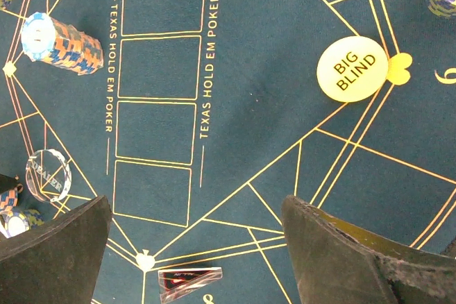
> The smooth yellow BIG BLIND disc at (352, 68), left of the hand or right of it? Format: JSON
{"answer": "right"}
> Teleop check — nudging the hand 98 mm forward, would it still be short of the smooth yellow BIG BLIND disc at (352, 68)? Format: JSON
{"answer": true}
